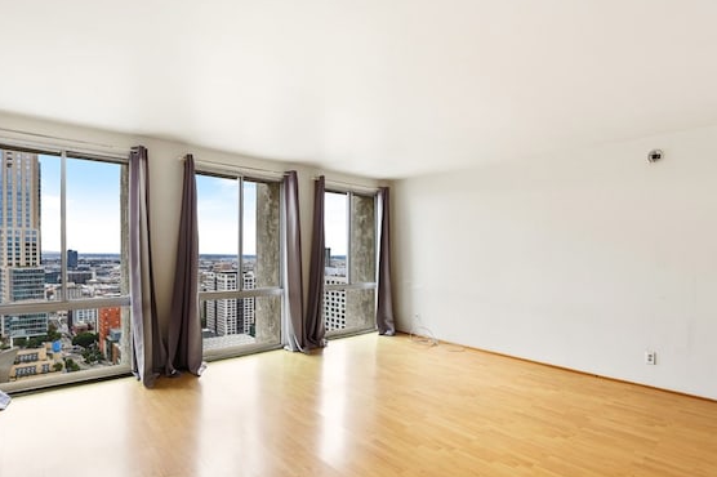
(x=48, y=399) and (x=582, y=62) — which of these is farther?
(x=48, y=399)

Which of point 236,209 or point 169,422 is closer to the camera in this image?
point 169,422

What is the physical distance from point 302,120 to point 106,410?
3025 millimetres

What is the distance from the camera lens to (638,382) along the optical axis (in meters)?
4.22

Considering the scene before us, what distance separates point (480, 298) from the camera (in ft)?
18.4

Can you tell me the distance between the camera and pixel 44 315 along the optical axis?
12.0ft

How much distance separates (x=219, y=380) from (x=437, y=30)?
147 inches

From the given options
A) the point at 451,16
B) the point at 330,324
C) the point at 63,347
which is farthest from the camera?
the point at 330,324

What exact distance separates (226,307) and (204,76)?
3071 millimetres

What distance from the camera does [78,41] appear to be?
2232 millimetres

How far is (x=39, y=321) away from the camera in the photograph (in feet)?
11.9

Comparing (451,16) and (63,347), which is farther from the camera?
(63,347)

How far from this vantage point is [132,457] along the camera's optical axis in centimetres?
251

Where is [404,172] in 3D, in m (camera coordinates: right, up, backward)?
(0.69, 1.01, -6.10)

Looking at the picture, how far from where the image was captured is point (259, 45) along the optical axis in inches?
90.9

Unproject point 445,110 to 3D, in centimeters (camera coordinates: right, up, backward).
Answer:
(73, 108, -339)

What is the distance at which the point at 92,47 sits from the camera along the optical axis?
2.29 meters

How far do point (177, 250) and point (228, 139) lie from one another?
1367 mm

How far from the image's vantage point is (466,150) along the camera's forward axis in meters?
4.77

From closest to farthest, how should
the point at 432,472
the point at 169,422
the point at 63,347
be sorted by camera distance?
1. the point at 432,472
2. the point at 169,422
3. the point at 63,347

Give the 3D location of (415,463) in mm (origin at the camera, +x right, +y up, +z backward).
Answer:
(367, -1449, -2519)

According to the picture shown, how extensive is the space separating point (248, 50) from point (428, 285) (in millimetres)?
4660

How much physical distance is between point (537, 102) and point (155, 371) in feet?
14.6
